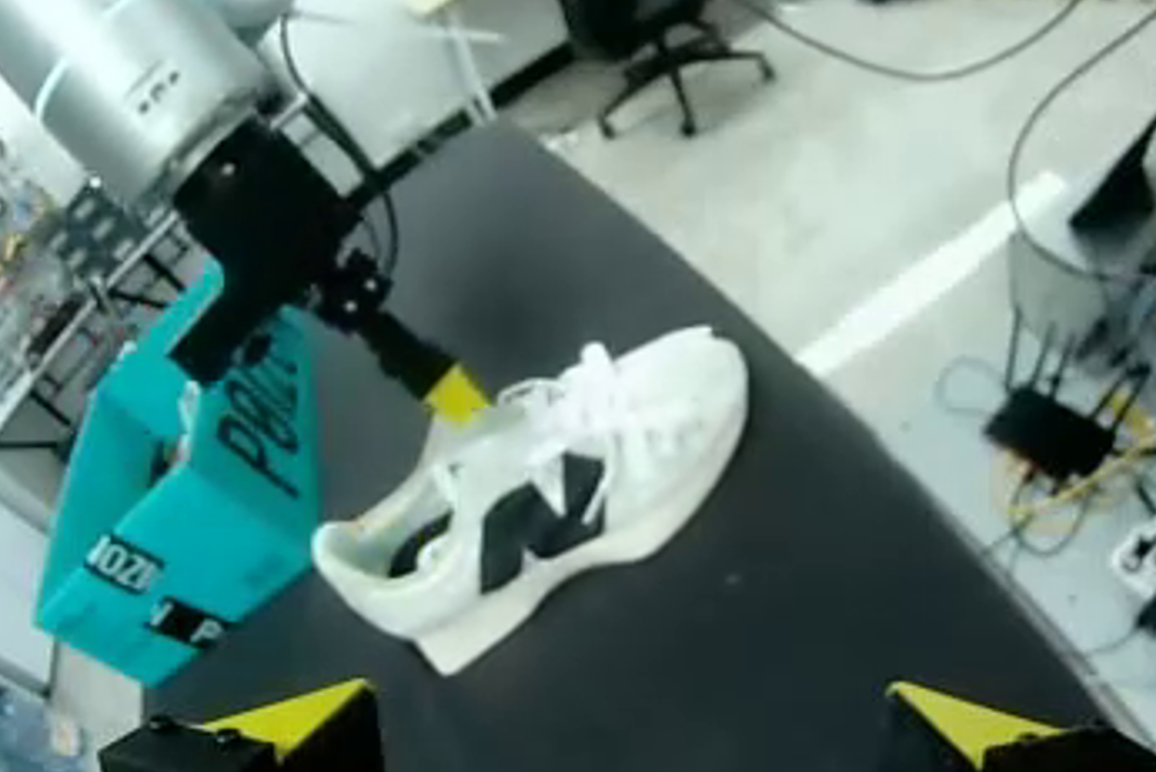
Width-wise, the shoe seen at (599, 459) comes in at 11.3 centimeters.
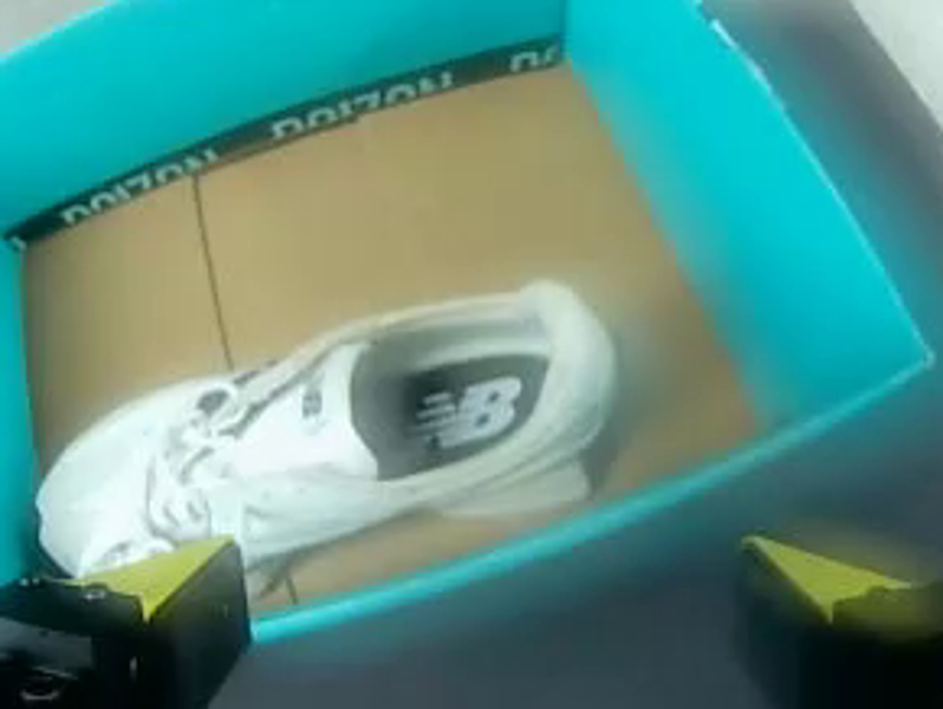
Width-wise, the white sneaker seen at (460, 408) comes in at 7.3 centimeters.
